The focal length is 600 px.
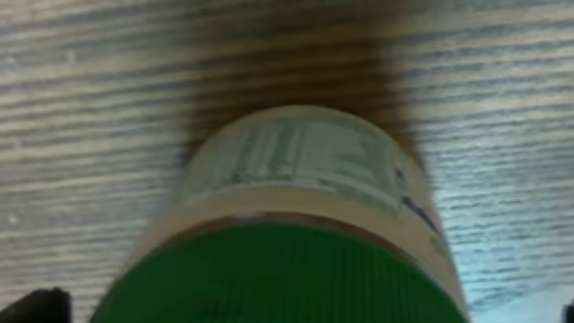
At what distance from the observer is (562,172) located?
145 millimetres

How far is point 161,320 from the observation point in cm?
7.3

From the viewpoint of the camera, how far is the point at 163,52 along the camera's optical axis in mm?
144

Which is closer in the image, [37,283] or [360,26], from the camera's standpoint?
[360,26]

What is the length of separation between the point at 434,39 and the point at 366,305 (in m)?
0.080

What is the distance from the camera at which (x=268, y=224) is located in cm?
8.8

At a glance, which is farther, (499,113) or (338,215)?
(499,113)

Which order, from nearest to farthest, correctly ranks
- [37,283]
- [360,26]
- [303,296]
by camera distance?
[303,296] → [360,26] → [37,283]

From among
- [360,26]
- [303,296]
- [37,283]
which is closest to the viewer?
[303,296]

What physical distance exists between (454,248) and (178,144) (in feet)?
0.249

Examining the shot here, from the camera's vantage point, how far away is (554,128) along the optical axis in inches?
5.56

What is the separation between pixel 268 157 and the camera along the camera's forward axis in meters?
0.111

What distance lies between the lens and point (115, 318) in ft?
0.258

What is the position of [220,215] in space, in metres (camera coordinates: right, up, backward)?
(-0.010, -0.008, -0.093)

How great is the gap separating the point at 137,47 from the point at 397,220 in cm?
7.9

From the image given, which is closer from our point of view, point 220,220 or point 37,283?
point 220,220

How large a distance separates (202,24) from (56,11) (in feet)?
0.115

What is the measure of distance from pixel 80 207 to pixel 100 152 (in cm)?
1.7

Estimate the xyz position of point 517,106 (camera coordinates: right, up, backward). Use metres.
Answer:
(0.055, 0.013, -0.140)

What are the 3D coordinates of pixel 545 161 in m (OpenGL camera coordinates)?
(0.064, 0.000, -0.145)

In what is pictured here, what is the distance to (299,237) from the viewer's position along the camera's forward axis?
8.5 centimetres

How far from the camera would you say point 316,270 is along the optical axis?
0.079 m

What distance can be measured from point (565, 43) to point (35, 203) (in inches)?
5.48
